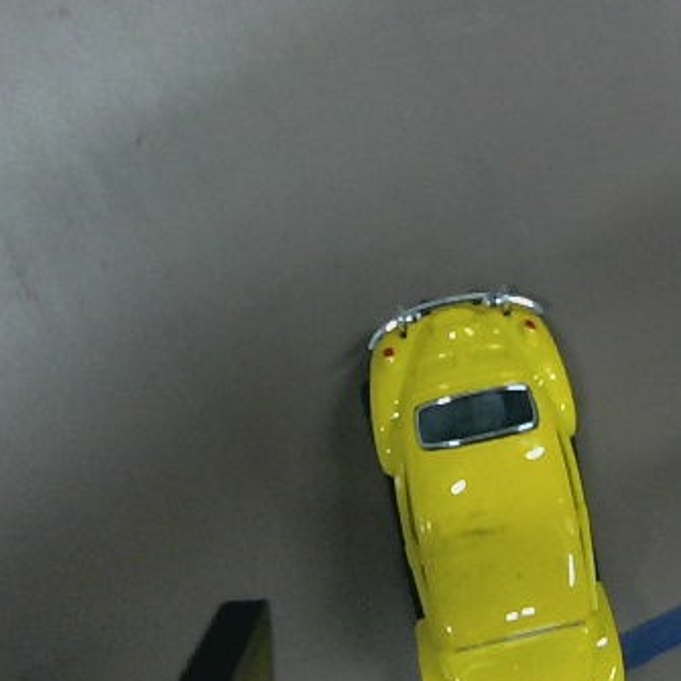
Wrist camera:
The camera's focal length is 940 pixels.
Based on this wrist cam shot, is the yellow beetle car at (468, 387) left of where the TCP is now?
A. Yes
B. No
A.
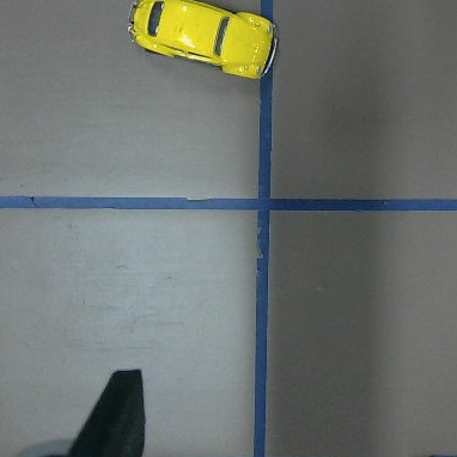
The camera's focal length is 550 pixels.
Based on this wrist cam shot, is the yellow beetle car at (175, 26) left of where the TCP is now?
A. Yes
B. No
A.
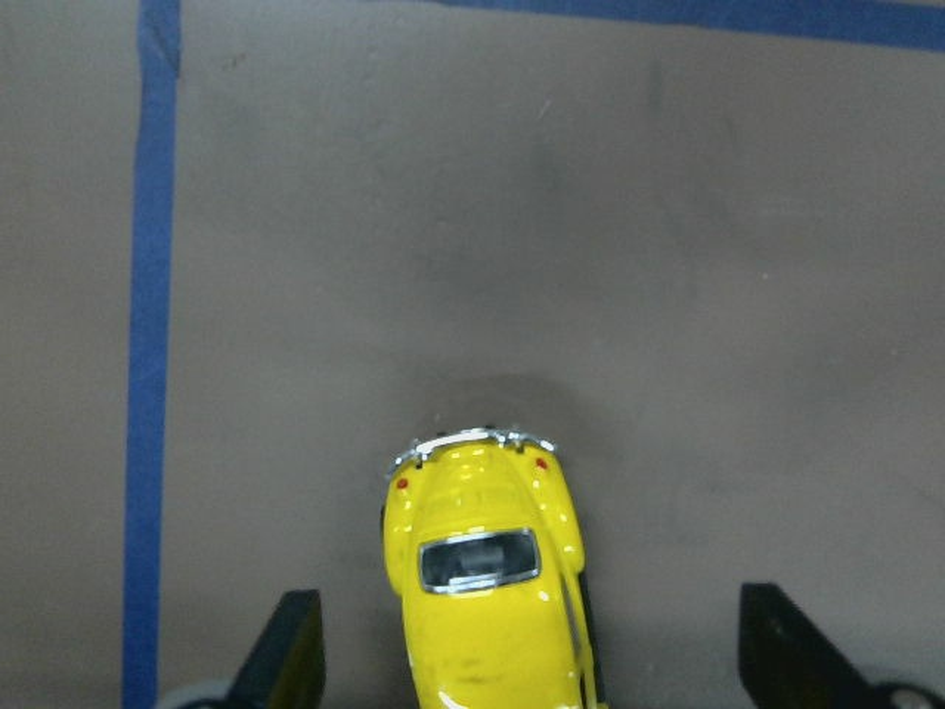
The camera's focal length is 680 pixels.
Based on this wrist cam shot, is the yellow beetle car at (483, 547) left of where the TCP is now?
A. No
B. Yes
B.
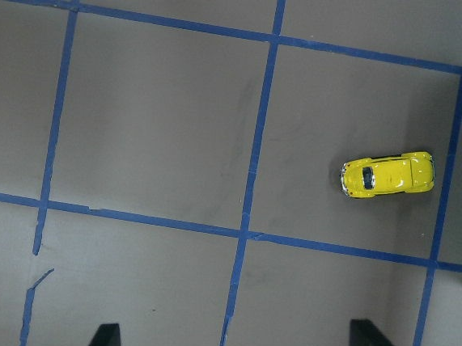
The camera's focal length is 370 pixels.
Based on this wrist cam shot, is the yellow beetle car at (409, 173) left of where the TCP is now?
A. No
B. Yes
A.
